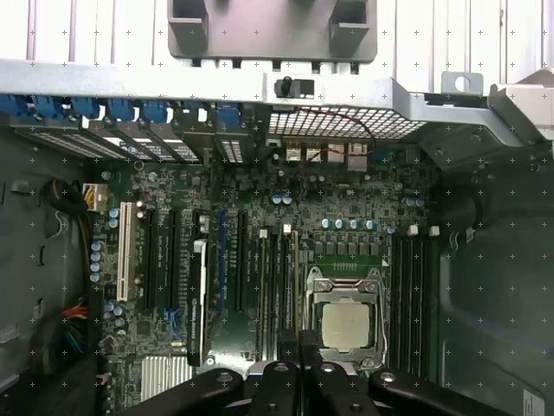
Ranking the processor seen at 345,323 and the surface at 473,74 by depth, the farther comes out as the processor seen at 345,323.
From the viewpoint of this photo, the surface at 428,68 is 35 cm away.
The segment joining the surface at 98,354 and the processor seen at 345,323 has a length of 22 cm.
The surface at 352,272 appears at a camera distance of 32 cm.
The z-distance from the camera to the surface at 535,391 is 21 cm.
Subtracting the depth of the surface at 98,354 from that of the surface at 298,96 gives -13 cm.
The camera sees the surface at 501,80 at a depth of 35 cm.
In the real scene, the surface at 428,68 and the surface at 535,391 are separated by 29 cm, point to point.
